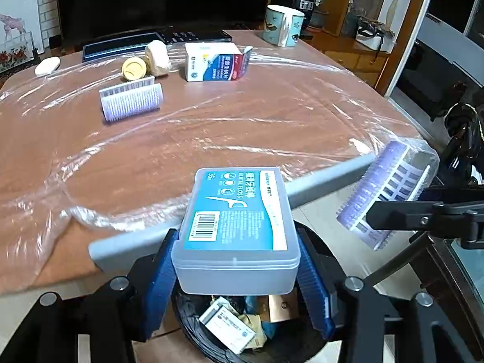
Which way should a virtual pan shift the view, left or right, so that the yellow round lid drifts toward the edge? Format: JSON Answer: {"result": "right"}
If the image were rotated 180 degrees, which side of the beige roll would the patterned mug be on, left or right? Format: JSON Answer: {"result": "left"}
Which side, right or left, should the arm veer to deliberately nudge the beige roll? Format: JSON Answer: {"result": "left"}
Would a block dropped immediately to the image-right of the patterned mug crowd the space between the patterned mug and the purple hair roller? Format: JSON Answer: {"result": "no"}
